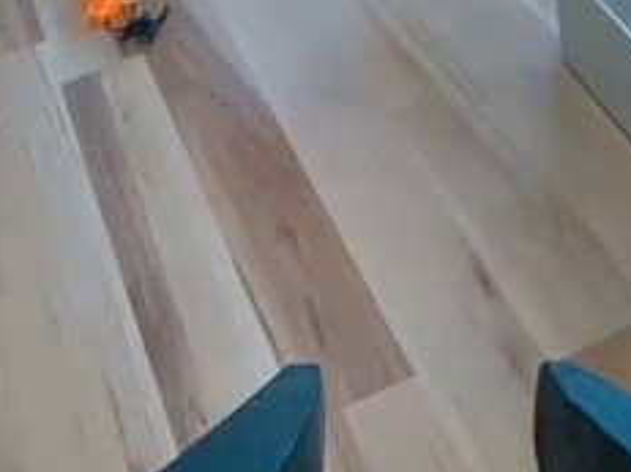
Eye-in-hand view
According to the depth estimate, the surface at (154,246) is 37.6 centimeters from the camera.
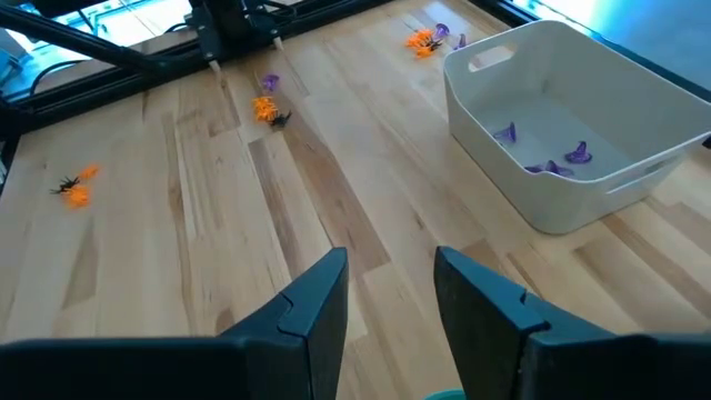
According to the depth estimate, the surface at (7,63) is 254.7 centimeters from the camera.
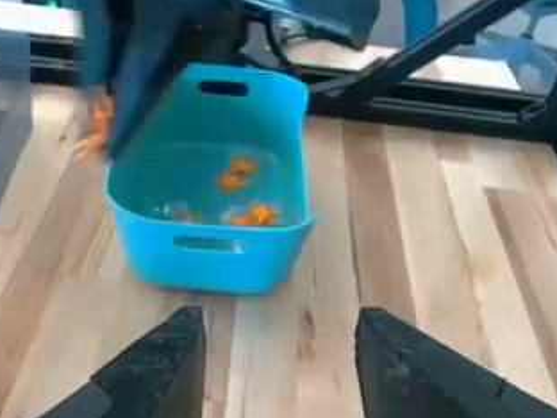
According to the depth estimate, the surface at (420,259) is 48.1 centimeters from the camera.
